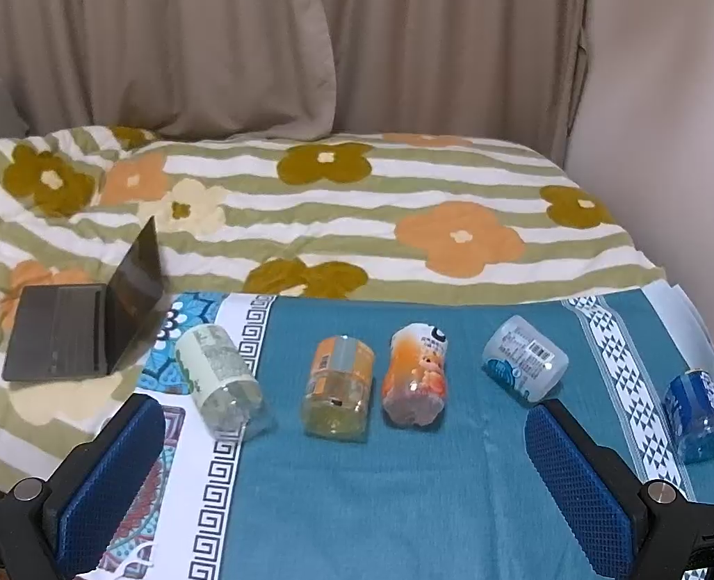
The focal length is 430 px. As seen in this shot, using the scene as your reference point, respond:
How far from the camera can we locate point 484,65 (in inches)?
52.65

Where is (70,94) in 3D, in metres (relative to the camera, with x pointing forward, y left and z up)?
(1.164, 1.022, 0.695)

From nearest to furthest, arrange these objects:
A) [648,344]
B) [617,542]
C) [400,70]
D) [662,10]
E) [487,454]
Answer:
[617,542] < [487,454] < [648,344] < [662,10] < [400,70]

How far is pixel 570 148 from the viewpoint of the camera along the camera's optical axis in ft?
4.624

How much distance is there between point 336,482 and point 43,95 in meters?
1.641

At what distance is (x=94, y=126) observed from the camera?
1.232 m

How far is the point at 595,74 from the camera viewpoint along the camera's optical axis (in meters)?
1.178

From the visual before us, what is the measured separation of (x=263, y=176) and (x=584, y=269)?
33.16 inches

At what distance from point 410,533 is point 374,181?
91.8cm

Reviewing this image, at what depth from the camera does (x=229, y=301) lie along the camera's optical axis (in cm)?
51.7

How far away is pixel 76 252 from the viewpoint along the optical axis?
0.870m

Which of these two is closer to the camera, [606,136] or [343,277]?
[343,277]

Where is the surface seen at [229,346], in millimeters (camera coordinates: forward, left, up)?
(395, 121, -54)

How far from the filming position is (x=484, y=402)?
0.415 metres

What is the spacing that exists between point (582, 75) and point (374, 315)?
4.352ft

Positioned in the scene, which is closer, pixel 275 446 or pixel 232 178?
pixel 275 446

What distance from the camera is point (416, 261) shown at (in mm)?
885

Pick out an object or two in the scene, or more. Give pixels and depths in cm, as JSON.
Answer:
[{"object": "pale green-labelled cup", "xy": [220, 380], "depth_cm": 35.4}, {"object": "open laptop", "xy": [87, 317], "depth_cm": 73.9}, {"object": "white barcode label", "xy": [525, 359], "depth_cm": 39.2}, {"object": "blue cup", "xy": [695, 416], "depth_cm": 32.7}, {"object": "yellow-orange cup", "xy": [338, 388], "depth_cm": 35.9}]
